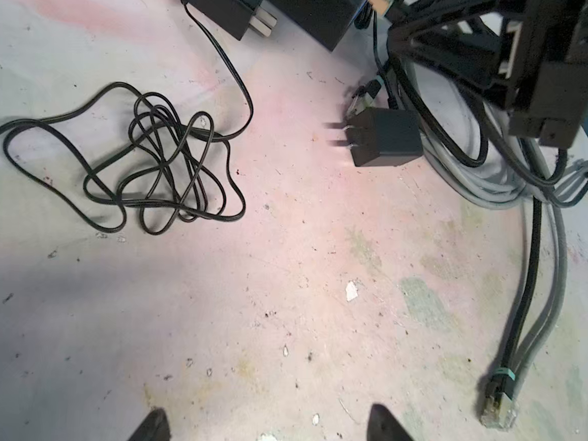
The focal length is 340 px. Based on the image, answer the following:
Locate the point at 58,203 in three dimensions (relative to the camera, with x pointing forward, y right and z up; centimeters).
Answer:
(15.1, -11.1, 0.7)

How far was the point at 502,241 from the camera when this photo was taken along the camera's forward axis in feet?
1.10

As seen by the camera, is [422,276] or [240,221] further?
[422,276]

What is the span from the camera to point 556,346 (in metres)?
0.32

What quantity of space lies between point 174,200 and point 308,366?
11.2cm

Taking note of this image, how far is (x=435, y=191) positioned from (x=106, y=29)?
0.890ft

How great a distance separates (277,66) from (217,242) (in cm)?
14.3

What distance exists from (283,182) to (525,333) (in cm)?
24.4

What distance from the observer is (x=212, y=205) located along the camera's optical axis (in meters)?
0.19

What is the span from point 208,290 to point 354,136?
15.9 cm

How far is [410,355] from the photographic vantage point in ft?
0.76

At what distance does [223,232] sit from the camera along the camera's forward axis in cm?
19.0

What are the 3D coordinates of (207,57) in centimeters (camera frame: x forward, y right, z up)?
(22.7, -6.0, 10.3)

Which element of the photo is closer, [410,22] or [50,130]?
[50,130]

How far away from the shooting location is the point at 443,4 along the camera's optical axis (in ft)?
0.64

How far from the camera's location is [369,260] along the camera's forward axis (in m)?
0.24

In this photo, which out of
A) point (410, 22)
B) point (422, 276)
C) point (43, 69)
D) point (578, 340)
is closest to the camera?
point (43, 69)

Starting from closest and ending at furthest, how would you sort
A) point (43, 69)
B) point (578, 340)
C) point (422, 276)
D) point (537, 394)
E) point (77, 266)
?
1. point (77, 266)
2. point (43, 69)
3. point (422, 276)
4. point (537, 394)
5. point (578, 340)

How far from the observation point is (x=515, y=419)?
0.26 m

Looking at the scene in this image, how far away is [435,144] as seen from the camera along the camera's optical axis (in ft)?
0.99

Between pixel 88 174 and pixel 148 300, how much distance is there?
65mm

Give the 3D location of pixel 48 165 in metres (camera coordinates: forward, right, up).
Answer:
(0.155, -0.118, 0.024)
